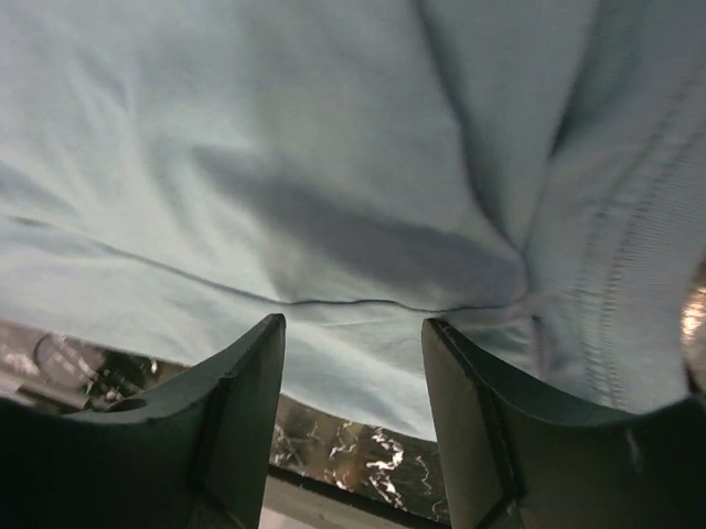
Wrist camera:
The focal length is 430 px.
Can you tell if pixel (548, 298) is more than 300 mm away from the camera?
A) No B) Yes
A) No
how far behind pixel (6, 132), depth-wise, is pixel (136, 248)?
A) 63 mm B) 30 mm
B) 30 mm
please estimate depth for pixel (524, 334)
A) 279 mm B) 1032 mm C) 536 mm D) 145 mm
D) 145 mm
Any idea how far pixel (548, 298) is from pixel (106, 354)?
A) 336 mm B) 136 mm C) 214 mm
A) 336 mm
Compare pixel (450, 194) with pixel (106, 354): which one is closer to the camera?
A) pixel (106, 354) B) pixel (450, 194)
B) pixel (450, 194)
